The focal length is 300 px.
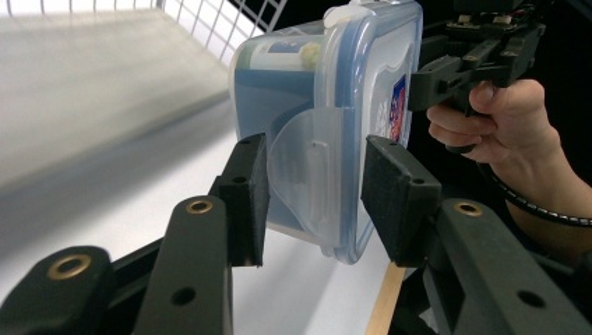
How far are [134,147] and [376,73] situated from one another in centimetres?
22.2

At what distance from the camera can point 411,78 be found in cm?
17.4

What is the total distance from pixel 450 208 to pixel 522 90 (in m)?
0.196

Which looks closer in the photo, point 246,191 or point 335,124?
point 246,191

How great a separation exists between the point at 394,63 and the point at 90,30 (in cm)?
31.3

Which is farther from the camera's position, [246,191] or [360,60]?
[360,60]

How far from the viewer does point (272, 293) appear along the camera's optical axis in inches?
9.70

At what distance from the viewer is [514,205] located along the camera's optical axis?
0.320m

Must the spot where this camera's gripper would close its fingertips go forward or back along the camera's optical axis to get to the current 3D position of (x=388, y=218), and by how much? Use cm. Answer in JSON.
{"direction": "back", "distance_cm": 2.3}

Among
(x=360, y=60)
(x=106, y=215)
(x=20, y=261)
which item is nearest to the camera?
(x=360, y=60)

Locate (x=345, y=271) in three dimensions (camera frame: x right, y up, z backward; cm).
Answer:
(4.9, -10.2, -29.9)

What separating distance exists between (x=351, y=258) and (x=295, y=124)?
63mm

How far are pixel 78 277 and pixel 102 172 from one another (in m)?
0.215

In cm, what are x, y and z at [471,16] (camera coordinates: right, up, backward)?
(13.5, 11.7, -23.2)

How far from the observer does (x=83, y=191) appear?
0.723ft

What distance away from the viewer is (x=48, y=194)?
0.208 metres

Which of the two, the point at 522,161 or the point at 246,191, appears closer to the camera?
the point at 246,191

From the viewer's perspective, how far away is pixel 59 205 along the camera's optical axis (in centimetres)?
20.7

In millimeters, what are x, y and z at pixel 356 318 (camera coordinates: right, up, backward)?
(54, -136, -271)

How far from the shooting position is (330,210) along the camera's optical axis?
0.420 ft

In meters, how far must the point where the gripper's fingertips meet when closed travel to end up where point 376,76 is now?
0.052

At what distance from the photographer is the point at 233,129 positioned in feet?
1.123

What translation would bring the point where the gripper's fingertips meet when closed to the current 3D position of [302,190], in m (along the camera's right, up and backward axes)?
(-0.007, -0.008, -0.023)

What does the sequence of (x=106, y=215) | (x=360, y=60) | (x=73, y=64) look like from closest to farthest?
(x=360, y=60), (x=106, y=215), (x=73, y=64)

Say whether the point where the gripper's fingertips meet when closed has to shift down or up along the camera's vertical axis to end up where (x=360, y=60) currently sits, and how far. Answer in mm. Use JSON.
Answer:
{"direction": "up", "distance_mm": 38}

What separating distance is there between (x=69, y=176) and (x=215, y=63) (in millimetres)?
216

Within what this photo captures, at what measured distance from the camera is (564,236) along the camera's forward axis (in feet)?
1.020
